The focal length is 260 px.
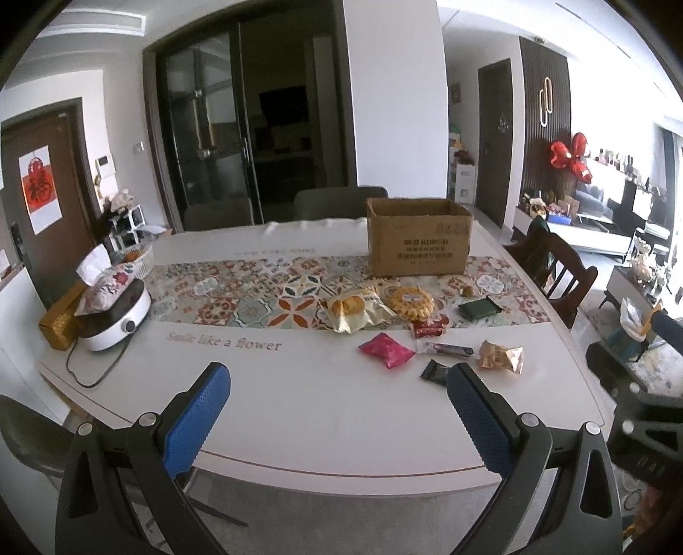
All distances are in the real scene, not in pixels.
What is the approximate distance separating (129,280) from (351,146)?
1399 millimetres

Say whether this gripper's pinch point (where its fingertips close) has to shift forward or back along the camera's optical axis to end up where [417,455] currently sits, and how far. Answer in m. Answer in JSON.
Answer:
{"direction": "forward", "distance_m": 0.142}

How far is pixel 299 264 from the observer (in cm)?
69.3

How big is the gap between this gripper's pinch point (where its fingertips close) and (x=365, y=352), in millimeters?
307

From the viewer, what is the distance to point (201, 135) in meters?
1.52

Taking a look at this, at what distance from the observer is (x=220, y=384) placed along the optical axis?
0.10 m

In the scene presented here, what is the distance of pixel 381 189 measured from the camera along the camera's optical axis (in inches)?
37.12

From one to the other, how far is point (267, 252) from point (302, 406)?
53.9 centimetres

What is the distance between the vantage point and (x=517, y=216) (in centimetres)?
217.2

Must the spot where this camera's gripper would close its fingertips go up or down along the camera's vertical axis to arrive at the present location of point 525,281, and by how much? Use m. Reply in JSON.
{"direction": "up", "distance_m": 0.057}

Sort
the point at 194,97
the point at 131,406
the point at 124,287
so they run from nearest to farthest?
the point at 131,406
the point at 124,287
the point at 194,97

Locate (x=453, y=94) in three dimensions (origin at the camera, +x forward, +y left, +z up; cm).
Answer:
(320.8, -194.8, 330.9)

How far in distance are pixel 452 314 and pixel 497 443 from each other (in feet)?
1.50

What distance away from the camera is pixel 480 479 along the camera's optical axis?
22.7cm

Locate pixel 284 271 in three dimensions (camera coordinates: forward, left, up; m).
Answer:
(0.670, 0.141, 0.049)

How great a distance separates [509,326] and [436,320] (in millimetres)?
155

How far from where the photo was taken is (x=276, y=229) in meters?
0.94

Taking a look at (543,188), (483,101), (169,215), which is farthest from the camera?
(483,101)

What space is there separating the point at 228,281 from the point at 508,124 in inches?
126.88

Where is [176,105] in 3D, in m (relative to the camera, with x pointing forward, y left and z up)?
(1.346, 1.246, 1.419)

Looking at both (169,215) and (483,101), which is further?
(483,101)

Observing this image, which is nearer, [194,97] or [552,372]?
[552,372]

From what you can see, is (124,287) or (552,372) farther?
(124,287)

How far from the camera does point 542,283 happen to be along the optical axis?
2.252ft

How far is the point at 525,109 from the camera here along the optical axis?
159.2 centimetres

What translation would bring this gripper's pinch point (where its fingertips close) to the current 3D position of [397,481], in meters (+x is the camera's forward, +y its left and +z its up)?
(0.117, -0.070, -0.193)

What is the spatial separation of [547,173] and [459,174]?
1.46 metres
